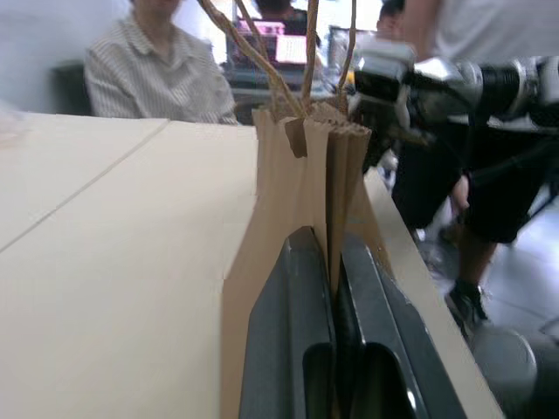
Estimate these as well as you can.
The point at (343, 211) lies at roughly 7.5cm from the camera.
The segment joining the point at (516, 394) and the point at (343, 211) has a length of 38.2cm.
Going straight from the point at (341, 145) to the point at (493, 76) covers 38.8cm.
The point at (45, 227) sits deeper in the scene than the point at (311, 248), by 27.2cm.
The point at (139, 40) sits 86.7cm from the camera.
